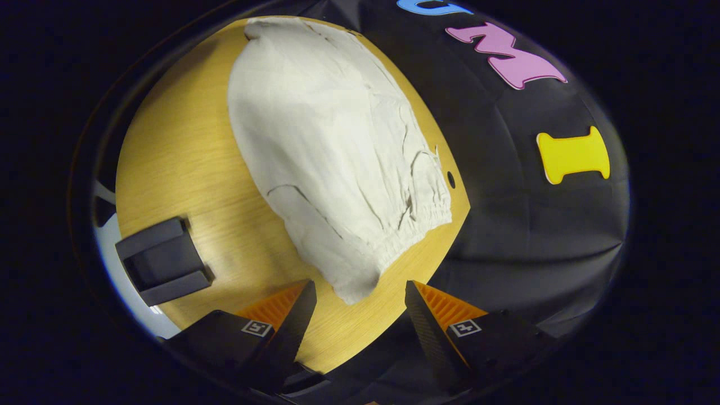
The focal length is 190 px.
**Please give distance of pixel 476,230 from the gathered waist seen at 419,216. Roughly is fine. Don't use digits.**
fifty-four centimetres

**Find the real distance, not the image one, between pixel 369,100 and pixel 285,98. Roughly is fine. Don't use digits.**
seventeen centimetres

**How far into the scene is the gathered waist seen at 419,216, counting from the camera? Roughly is fine. Don't use digits.**
twenty-five centimetres

**Relative to pixel 427,295, how far back does pixel 471,151 sit? Roughly is fine. Don't use digits.**
thirty-nine centimetres

**Where along the depth axis is pixel 476,230, counting from the camera? Roughly is fine. Don't use digits.**
sixty-two centimetres

